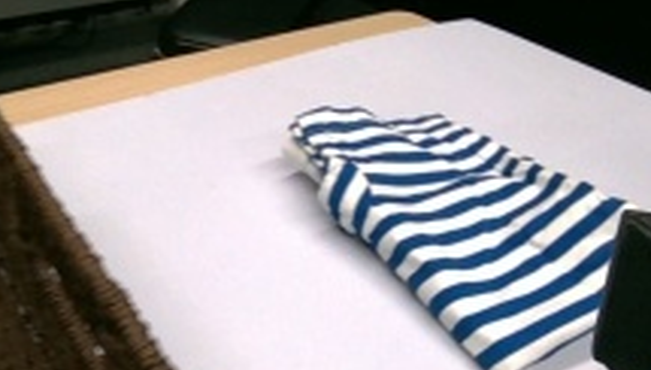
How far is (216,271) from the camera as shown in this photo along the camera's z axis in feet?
1.225

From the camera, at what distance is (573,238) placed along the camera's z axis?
15.26 inches

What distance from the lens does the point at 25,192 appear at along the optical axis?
231 mm

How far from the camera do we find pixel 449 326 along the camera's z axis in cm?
34.8

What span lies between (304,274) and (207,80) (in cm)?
26.0

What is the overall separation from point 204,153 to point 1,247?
17.6 centimetres

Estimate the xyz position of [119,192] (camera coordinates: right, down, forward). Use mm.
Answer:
(-138, 5, 426)

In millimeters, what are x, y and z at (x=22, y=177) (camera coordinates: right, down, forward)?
(-112, -3, 233)

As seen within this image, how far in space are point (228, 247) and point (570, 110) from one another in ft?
1.142

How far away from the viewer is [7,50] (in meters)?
2.157

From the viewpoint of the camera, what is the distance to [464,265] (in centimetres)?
37.5

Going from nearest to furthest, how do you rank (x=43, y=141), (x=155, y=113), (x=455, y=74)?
(x=43, y=141) → (x=155, y=113) → (x=455, y=74)

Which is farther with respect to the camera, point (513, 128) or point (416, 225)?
point (513, 128)

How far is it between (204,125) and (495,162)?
215 mm

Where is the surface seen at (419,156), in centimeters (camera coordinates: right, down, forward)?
(6.0, -1.8, 45.0)

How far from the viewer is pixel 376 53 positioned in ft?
2.172

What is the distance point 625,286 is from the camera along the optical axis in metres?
0.092

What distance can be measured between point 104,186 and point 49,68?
185.3cm

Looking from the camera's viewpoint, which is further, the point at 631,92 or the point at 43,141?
the point at 631,92

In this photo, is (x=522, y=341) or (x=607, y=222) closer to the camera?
(x=522, y=341)

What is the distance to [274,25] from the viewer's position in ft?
4.253

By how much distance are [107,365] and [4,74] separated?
2.090 m

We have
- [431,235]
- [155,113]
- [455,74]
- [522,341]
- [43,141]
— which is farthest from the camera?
[455,74]
